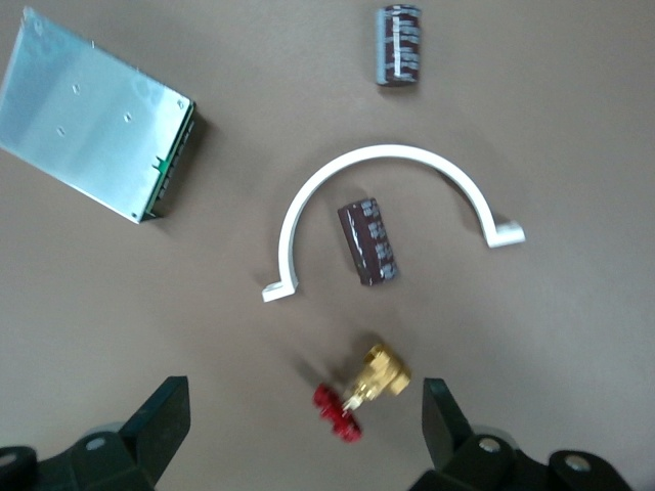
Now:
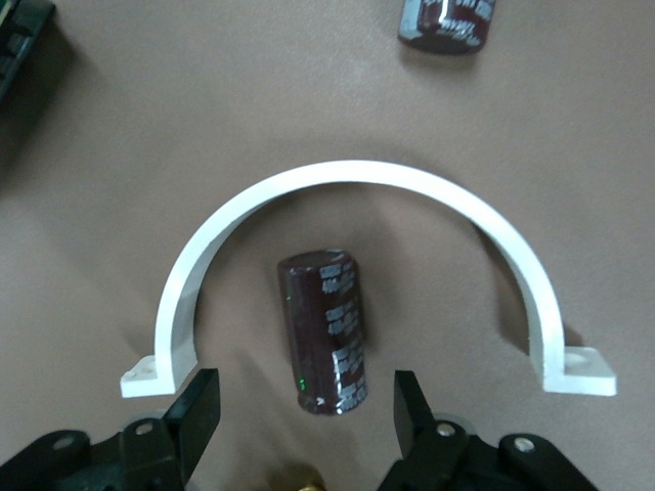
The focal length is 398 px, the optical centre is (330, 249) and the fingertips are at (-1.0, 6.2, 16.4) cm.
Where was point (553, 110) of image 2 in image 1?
[462, 102]
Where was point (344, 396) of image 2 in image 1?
[385, 270]
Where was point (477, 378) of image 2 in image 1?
[455, 252]
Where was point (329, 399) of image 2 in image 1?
[377, 274]
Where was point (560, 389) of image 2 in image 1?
[496, 242]
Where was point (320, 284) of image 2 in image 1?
[362, 212]
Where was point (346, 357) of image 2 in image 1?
[382, 249]
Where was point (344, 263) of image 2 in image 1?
[372, 201]
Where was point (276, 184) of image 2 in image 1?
[328, 169]
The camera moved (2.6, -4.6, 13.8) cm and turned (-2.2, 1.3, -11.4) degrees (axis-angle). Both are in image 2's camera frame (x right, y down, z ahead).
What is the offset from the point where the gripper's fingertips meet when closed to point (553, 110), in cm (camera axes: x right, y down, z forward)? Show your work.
In image 1: (462, 102)
Lens distortion: small
Without the rotation = (462, 102) rotated by (2.2, -1.3, 11.4) degrees = (482, 114)
Shift in x = 482 - 553 = -71 px
Pixels from centre = 482 - 330 = 152 px
Depth = (focal length × move right - pixels from centre × move ahead) / shift = (398 × 2.6 - 152 × 13.8) / (-71) = (1034.8 - 2097.6) / (-71) = -1062.8 / (-71) = 15.0 cm
Right of the camera = (x - centre x) × depth / focal length = (553 - 330) × 15.0 / 398 = 8.4 cm
Down from the camera = (y - centre y) × depth / focal length = (110 - 249) × 15.0 / 398 = -5.2 cm
Offset = (right, down, depth) - fingertips = (8.4, -5.2, 15.0) - (-1.0, 6.2, 16.4) = (9.4, -11.4, -1.4) cm
Between the fingers? no
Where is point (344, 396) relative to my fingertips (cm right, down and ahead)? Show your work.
In image 1: (385, 270)
Lens distortion: small
Without the rotation = (385, 270) rotated by (2.2, -1.3, 11.4) degrees = (372, 264)
Shift in y = 264 - 396 = -132 px
Pixels from centre = 264 - 249 = 15 px
Depth = (focal length × move down - pixels from centre × move ahead) / shift = (398 × (-4.6) - 15 × 13.8) / (-132) = (-1830.8 - 207) / (-132) = -2037.8 / (-132) = 15.4 cm
Right of the camera = (x - centre x) × depth / focal length = (344 - 330) × 15.4 / 398 = 0.5 cm
Down from the camera = (y - centre y) × depth / focal length = (396 - 249) × 15.4 / 398 = 5.7 cm
Offset = (right, down, depth) - fingertips = (0.5, 5.7, 15.4) - (-1.0, 6.2, 16.4) = (1.5, -0.5, -1.0) cm
Between the fingers? yes
